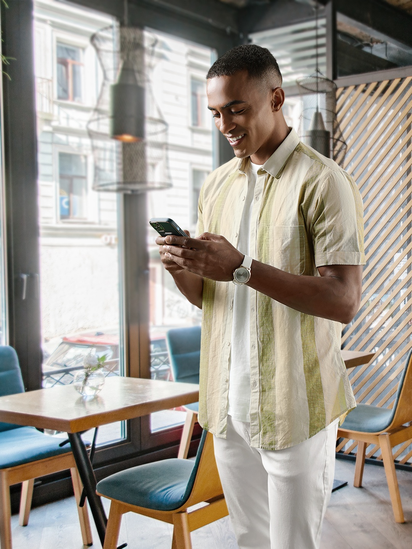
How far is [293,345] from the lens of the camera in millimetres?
1271

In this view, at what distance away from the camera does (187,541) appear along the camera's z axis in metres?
1.82

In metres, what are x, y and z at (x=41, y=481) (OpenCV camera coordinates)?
(-0.89, 1.12, 3.13)

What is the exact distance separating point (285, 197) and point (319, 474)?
621mm

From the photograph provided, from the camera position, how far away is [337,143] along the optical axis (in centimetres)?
390

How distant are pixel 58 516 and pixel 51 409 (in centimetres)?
110

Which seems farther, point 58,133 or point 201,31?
point 201,31

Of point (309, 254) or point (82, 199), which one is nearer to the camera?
point (309, 254)

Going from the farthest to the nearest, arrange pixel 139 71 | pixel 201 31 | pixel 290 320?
pixel 201 31, pixel 139 71, pixel 290 320

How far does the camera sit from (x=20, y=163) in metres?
3.09

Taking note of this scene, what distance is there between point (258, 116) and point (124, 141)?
1.71 metres

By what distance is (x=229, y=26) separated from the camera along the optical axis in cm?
438

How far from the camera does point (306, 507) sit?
1246 millimetres

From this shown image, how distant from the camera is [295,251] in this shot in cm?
129

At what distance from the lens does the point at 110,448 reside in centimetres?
351

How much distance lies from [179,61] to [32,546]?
10.5ft

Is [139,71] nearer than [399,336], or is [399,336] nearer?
[139,71]

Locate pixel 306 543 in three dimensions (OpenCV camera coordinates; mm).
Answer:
(220, 589, 1258)

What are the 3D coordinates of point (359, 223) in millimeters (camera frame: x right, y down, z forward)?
(343, -115, 1286)

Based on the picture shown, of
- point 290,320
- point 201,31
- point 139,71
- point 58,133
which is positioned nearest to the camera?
point 290,320

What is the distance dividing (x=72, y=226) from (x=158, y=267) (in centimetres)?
72

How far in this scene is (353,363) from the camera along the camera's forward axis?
3188 mm

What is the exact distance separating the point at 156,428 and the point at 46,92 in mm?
2214
